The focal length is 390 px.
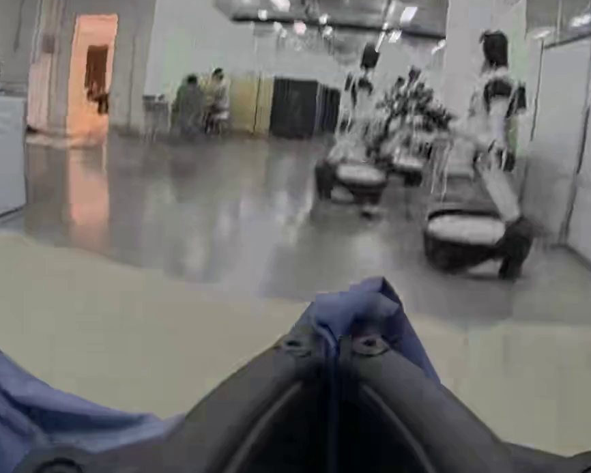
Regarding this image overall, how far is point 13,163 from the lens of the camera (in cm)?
239.3

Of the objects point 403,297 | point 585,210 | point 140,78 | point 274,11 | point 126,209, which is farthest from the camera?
point 274,11

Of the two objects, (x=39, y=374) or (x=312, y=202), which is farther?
(x=312, y=202)

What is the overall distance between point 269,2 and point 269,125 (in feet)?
9.027

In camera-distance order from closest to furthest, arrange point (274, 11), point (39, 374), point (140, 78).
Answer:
point (39, 374)
point (140, 78)
point (274, 11)

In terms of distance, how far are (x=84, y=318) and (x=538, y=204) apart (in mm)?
3765

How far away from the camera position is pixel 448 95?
16.873 ft

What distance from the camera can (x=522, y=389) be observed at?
2.230 feet

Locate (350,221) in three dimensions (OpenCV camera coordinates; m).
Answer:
(0.470, -0.125, 3.306)

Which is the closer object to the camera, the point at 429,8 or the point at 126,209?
the point at 126,209

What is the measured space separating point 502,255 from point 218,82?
20.679 ft

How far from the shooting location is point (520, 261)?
2161 mm

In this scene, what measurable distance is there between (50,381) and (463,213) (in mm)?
2393

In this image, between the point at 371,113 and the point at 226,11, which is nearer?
the point at 371,113

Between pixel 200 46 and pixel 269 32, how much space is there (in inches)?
61.55

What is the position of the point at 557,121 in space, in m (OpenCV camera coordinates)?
(2.399, -0.964, 2.872)

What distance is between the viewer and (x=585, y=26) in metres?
6.376

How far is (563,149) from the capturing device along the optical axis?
278.9 centimetres

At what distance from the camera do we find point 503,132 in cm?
197.7

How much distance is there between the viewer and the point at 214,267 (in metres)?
2.322

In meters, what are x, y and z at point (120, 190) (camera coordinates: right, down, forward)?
(-1.722, -0.388, 3.560)

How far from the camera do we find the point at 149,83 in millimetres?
6443

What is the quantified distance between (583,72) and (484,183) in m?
1.541
